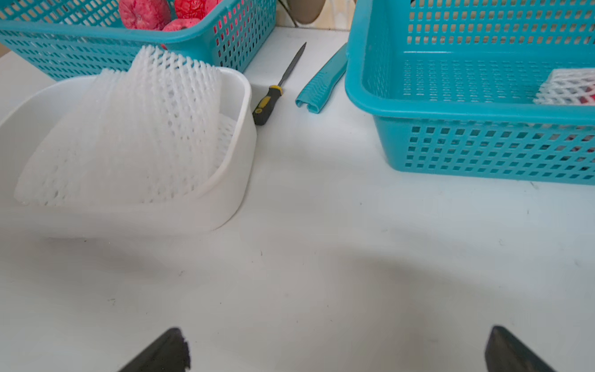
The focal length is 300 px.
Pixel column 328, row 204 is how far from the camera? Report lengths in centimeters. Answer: Roughly 28.0 centimeters.
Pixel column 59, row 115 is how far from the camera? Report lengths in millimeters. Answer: I'd estimate 361 millimeters.
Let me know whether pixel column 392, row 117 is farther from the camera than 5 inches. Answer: yes
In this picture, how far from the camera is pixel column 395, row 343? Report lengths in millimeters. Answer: 206 millimeters, roughly.
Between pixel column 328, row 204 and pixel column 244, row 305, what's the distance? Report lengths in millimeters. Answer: Looks like 107 millimeters.
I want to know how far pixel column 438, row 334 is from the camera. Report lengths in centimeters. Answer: It's roughly 20.3 centimeters from the lens.
